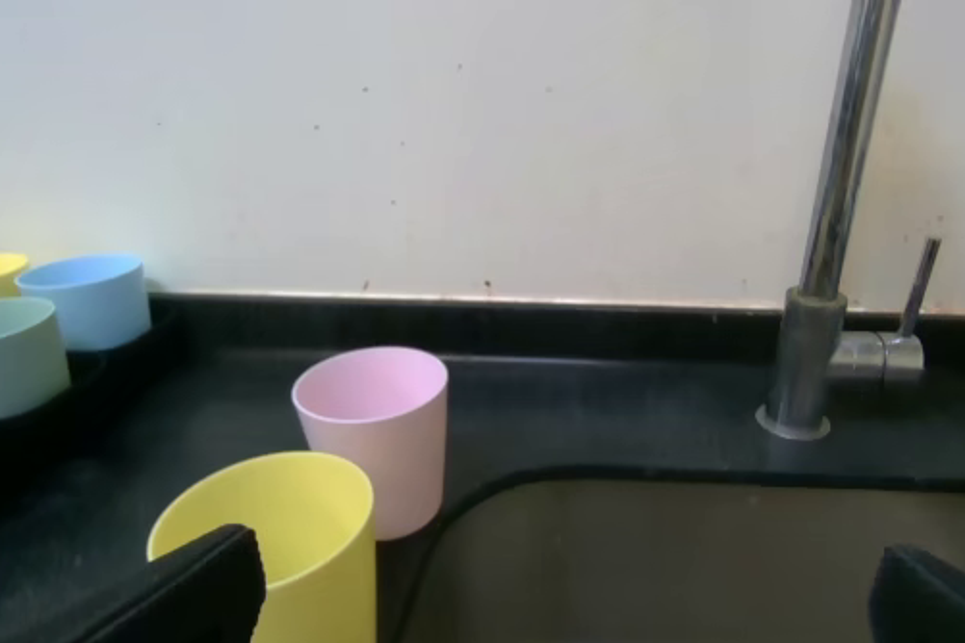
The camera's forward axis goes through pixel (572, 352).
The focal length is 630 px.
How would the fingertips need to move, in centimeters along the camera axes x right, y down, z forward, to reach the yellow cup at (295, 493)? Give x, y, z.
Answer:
(-11.4, 2.7, 15.8)
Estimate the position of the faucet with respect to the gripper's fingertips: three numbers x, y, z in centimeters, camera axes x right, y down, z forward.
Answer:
(15.3, -3.0, 28.9)
